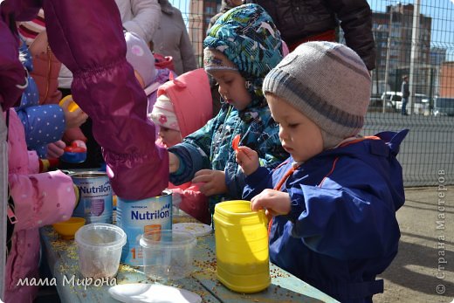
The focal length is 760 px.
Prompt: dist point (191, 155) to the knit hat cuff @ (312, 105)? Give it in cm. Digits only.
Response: 51.2

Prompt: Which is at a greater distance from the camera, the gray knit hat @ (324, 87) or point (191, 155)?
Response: point (191, 155)

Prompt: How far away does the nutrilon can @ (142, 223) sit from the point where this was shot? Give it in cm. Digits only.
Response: 124.5

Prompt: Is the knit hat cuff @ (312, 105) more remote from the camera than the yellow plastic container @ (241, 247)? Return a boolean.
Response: True

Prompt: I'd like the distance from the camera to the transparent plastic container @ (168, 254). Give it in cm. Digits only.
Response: 121.3

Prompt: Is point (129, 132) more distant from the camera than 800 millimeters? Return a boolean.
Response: True

